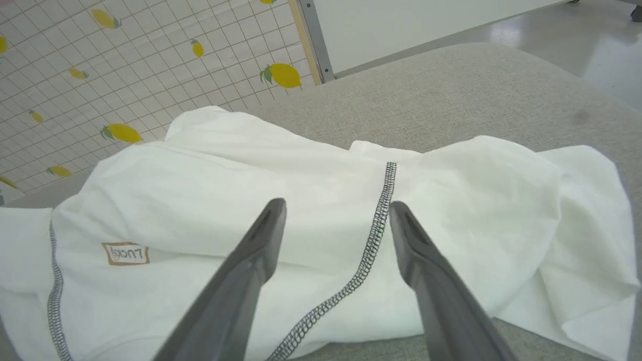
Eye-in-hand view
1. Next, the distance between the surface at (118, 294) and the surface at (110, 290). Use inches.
About 0.3 inches.
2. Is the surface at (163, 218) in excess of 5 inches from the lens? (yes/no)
Yes.
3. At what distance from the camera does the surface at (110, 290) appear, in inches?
About 7.5 inches.
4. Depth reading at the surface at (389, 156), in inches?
About 8.5 inches.
